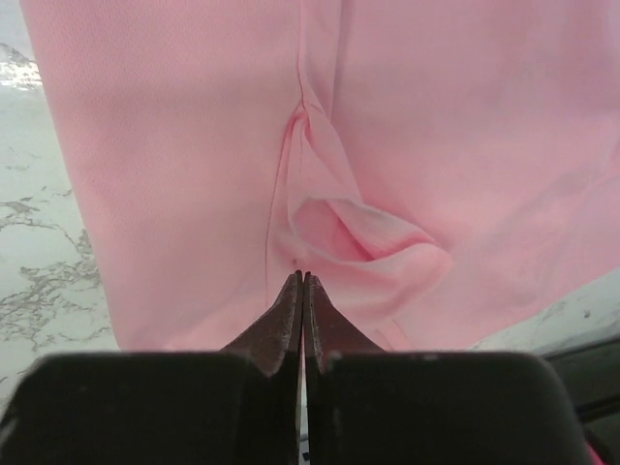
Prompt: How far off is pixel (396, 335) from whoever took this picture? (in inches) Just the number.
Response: 11.1

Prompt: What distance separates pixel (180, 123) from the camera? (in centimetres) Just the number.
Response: 16.3

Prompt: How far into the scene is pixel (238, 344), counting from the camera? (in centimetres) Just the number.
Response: 8.4

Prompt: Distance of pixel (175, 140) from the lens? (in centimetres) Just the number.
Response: 16.6

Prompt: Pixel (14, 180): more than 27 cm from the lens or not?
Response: No

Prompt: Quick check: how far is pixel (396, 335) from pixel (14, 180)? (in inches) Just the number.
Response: 9.8

